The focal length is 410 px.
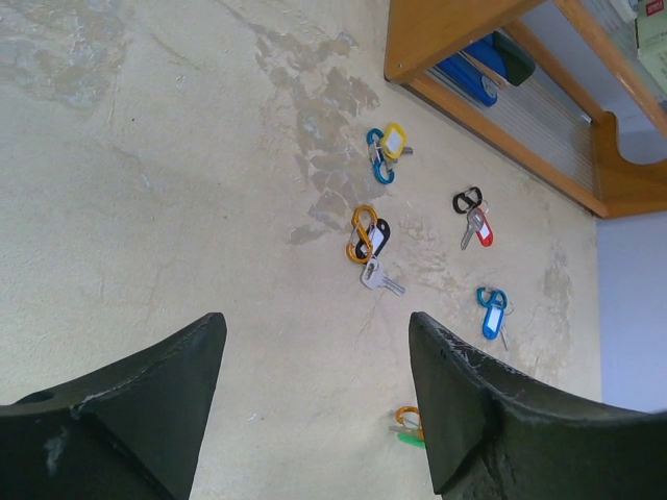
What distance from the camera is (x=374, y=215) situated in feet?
1.16

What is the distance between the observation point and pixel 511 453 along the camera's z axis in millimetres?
64

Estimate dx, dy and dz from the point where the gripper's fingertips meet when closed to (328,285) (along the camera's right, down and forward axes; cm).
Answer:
(0.0, 0.1, 17.4)

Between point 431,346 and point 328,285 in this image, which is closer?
point 431,346

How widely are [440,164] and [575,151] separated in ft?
1.17

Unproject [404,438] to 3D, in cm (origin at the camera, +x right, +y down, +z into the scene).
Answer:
(5.6, 15.6, 34.2)

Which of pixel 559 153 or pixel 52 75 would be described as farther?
pixel 559 153

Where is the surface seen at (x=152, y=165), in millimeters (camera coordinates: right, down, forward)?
(-115, -55, 250)

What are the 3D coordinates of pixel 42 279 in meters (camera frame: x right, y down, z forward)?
(-0.155, 0.014, 0.210)

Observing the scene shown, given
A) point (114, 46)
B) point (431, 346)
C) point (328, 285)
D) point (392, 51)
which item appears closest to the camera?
point (431, 346)

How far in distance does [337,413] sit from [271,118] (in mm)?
232

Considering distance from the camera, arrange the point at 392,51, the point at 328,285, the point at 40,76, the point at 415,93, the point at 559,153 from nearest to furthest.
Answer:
the point at 40,76, the point at 328,285, the point at 392,51, the point at 415,93, the point at 559,153

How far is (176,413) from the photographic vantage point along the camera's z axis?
0.10 meters

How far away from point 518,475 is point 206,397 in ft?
0.31

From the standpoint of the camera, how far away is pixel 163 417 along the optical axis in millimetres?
94

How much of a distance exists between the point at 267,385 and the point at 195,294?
0.268 feet

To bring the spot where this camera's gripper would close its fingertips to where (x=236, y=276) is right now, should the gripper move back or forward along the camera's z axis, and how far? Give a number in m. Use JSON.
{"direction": "forward", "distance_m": 0.128}

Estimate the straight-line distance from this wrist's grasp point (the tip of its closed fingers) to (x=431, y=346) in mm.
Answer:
49

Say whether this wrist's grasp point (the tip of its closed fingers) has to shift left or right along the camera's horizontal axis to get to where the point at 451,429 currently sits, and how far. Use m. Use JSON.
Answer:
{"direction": "right", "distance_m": 0.035}

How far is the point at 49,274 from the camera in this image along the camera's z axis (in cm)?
21.2

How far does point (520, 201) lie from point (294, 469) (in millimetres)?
421

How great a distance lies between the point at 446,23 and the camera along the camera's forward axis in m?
0.33

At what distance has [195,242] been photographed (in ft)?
0.86

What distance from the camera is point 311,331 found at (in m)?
0.31

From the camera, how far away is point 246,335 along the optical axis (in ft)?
0.91

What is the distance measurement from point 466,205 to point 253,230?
26.0 cm
